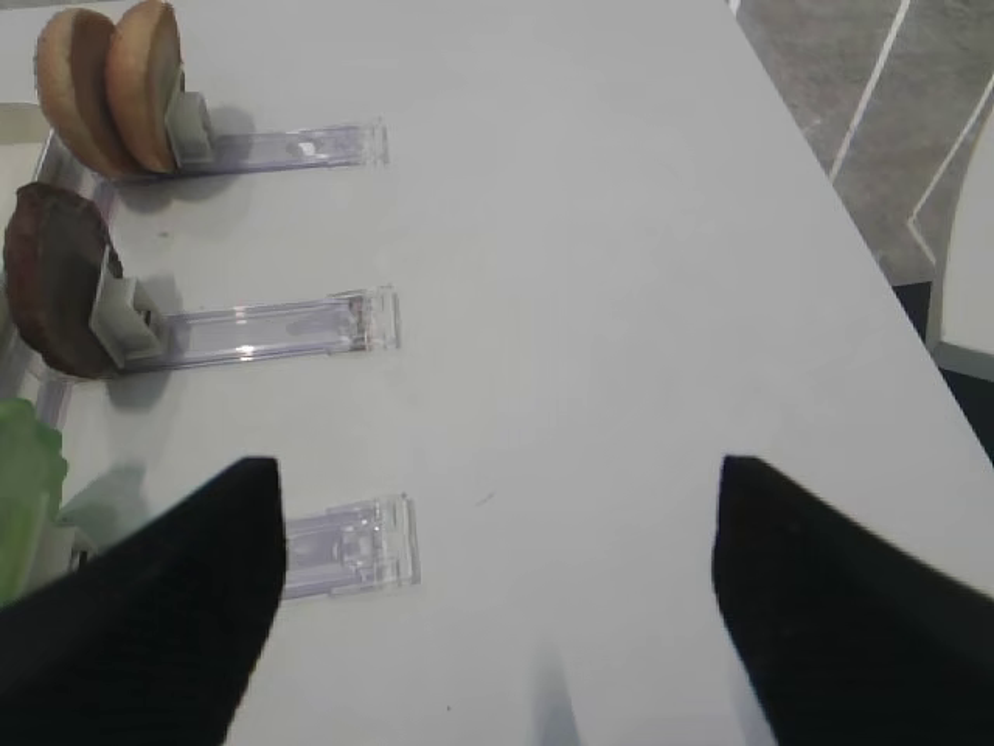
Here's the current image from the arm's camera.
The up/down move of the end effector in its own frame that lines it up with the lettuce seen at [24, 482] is 81 millimeters down.
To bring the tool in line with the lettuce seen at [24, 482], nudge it left.
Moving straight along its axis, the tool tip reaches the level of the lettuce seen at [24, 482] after 141 millimeters.
